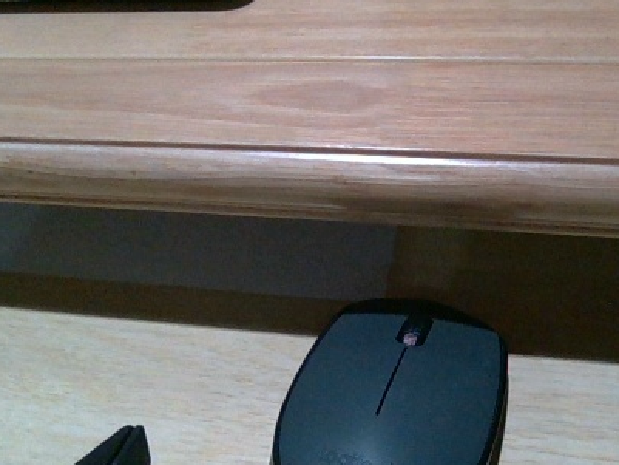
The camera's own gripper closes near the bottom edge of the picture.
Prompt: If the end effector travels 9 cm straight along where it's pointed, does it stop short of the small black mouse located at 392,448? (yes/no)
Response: no

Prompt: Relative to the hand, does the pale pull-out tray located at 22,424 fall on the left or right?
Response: Pretty sure it's left.

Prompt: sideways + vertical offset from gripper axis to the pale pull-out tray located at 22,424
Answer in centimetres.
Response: Shift 11.4 cm left and 7.0 cm down.

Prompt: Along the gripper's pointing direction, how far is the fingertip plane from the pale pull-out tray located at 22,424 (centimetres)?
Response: 8.5 cm in the pointing direction.

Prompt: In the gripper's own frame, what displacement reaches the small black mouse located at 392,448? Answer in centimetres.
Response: Move the gripper 0.8 cm right, 4.1 cm down and 4.3 cm forward.

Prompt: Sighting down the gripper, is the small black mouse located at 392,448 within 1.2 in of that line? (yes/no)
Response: no

